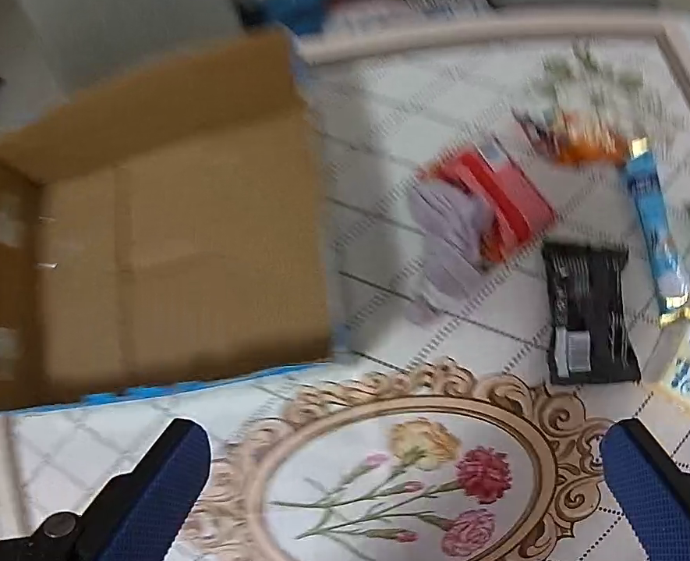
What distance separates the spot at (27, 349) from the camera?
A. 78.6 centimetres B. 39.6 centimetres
B
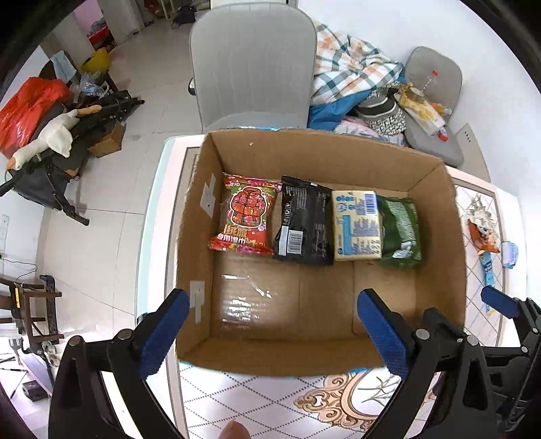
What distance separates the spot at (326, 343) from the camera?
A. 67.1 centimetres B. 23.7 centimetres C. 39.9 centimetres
B
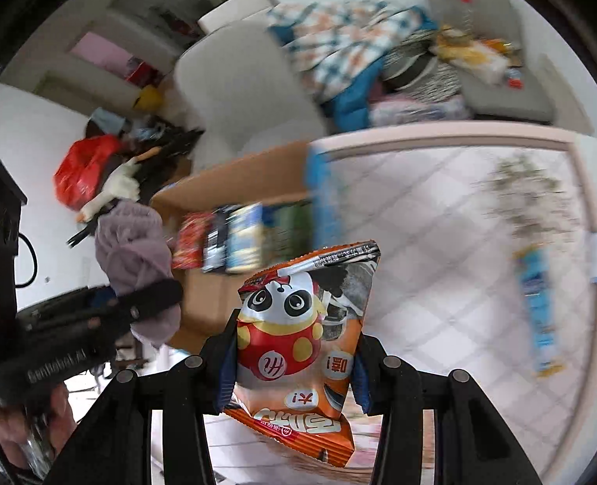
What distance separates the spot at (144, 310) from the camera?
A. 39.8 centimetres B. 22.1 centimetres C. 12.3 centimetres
C
